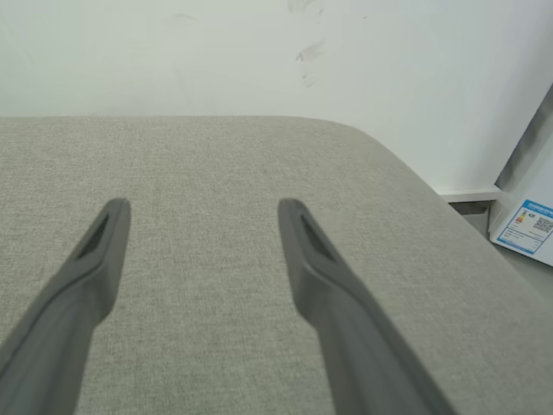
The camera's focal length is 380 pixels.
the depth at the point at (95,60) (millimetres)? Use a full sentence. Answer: The camera is separated from the point at (95,60) by 492 mm.
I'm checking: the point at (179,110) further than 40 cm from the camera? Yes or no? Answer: Yes.
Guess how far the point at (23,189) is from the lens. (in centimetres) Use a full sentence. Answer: Looking through the camera, the point at (23,189) is about 23.7 cm away.
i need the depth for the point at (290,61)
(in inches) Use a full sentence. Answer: The range from the camera to the point at (290,61) is 23.3 in.
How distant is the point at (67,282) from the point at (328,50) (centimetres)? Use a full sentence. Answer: The straight-line distance between the point at (328,50) and the point at (67,282) is 60.4 cm.
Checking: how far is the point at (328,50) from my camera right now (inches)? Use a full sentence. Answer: Looking through the camera, the point at (328,50) is about 23.6 in away.
